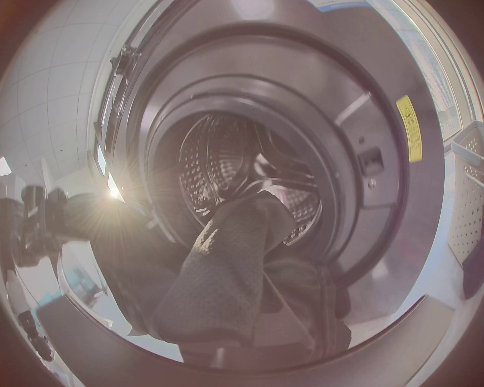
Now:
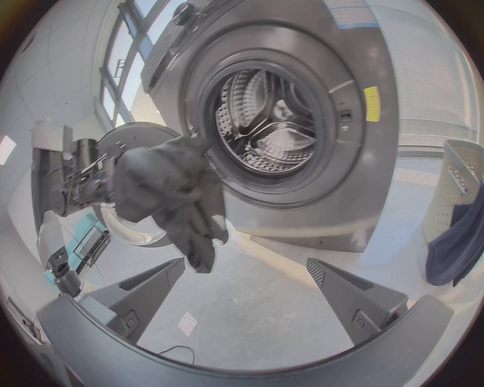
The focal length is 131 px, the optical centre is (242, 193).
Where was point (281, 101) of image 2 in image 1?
[260, 154]
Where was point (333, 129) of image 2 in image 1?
[351, 192]
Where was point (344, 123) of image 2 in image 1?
[371, 175]
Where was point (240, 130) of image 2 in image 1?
[220, 193]
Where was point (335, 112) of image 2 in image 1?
[353, 159]
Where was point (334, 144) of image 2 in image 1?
[355, 216]
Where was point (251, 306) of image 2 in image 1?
out of view
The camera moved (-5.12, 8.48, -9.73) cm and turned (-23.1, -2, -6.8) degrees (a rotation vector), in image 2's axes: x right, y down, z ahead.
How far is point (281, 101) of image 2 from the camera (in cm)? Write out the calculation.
Same point in image 1: (260, 154)
Lens distortion: too large to triangulate
Estimated depth ~ 42.0 cm
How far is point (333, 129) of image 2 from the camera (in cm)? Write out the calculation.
Same point in image 1: (351, 192)
Lens distortion: too large to triangulate
Estimated depth ~ 18.9 cm
